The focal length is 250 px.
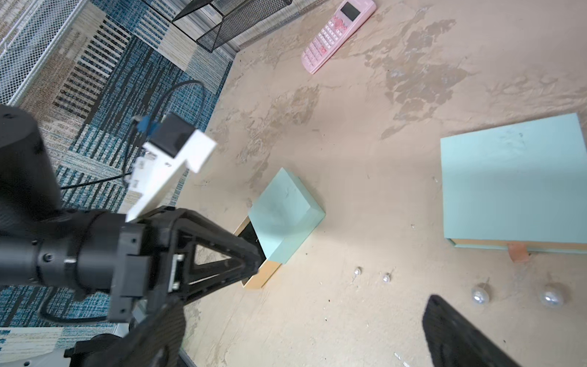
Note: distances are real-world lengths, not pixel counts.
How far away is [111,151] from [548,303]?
827 mm

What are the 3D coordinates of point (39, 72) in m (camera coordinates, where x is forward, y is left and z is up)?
(0.528, 0.534, 0.219)

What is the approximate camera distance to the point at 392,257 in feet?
0.879

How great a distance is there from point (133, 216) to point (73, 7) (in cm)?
62.1

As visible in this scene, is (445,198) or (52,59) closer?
(445,198)

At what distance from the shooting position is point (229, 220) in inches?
19.57

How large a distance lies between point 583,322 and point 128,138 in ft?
2.762

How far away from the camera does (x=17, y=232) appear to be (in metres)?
0.184

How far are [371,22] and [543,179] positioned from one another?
1.180 feet

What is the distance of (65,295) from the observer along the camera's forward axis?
608 millimetres

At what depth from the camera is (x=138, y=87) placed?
682 mm

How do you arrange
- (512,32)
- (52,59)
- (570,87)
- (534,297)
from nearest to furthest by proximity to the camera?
(534,297) → (570,87) → (512,32) → (52,59)

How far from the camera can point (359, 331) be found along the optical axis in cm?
26.5

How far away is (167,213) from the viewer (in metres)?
0.222

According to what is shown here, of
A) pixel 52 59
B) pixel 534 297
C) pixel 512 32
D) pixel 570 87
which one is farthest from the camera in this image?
pixel 52 59

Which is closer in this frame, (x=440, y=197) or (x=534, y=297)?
(x=534, y=297)

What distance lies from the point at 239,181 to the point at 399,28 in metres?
0.387

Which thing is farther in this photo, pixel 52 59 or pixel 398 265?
pixel 52 59

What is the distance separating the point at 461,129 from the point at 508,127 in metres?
0.058

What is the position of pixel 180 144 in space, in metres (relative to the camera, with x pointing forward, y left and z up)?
(0.214, 0.097, 0.032)

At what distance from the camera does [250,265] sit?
0.794 feet

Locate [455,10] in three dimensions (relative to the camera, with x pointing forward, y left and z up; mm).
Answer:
(318, -220, 220)

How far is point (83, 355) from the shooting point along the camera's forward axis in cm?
36.8
